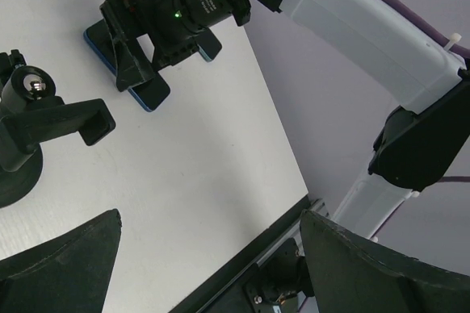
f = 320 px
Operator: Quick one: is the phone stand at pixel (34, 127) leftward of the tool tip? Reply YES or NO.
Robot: YES
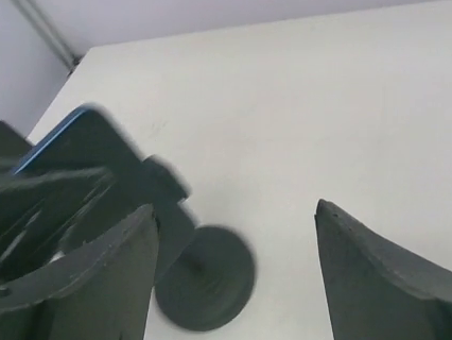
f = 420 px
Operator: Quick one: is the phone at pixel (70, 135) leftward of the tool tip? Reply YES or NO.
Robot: YES
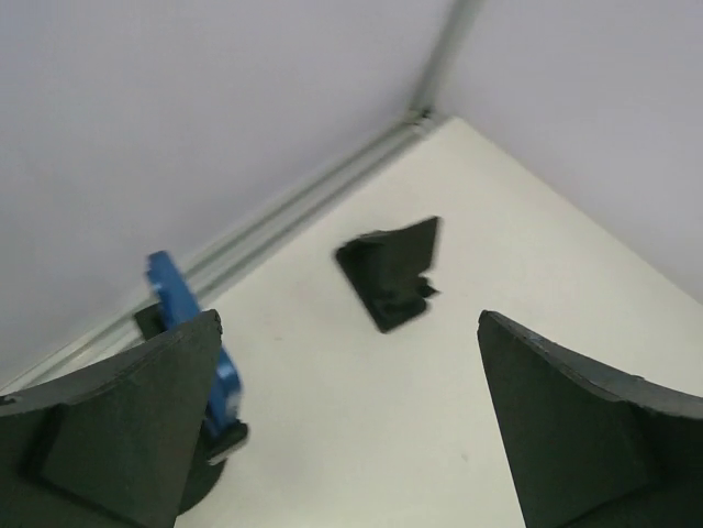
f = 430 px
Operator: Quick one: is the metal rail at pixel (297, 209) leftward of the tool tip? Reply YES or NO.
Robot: YES
